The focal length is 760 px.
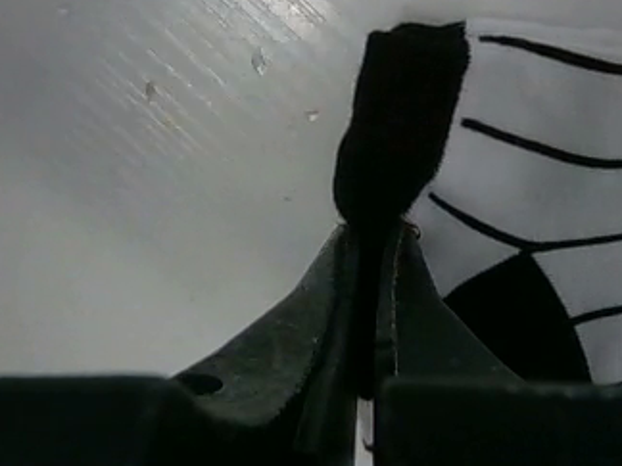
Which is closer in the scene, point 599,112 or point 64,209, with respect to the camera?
point 599,112

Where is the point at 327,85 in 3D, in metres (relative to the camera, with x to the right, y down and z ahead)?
(0.003, -0.029, 0.147)

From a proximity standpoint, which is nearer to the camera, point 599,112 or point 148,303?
point 599,112

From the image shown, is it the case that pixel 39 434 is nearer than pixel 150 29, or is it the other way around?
pixel 39 434

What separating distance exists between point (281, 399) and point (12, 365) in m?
0.145

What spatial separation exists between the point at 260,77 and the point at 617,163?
7.2 cm

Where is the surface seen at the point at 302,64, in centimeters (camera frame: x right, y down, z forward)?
(-0.2, -3.3, 14.6)

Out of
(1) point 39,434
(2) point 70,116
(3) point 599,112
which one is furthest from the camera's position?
(2) point 70,116

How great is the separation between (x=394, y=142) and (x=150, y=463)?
0.109 m

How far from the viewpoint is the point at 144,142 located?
16.2 cm

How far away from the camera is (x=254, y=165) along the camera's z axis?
158 mm

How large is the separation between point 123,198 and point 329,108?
0.051 meters

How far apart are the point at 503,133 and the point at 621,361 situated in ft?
0.188

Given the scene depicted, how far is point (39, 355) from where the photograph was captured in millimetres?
193

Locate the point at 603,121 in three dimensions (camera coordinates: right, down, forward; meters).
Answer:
(0.055, -0.021, 0.137)

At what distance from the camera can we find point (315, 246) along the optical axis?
163 millimetres

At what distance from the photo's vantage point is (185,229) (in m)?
0.169

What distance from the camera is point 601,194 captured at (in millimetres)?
143

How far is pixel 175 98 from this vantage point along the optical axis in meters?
0.156

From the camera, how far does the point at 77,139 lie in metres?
0.165

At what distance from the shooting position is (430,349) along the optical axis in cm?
8.6

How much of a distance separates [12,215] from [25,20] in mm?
45

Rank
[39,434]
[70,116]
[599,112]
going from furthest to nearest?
[70,116] > [599,112] > [39,434]
